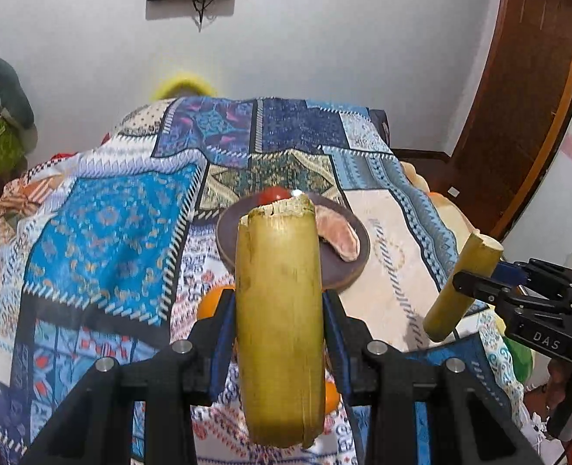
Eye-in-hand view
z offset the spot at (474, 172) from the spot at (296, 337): 163 centimeters
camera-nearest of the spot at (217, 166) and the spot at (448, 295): the spot at (448, 295)
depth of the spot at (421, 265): 34 centimeters
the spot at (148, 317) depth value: 24 centimeters
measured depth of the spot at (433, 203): 45 centimeters
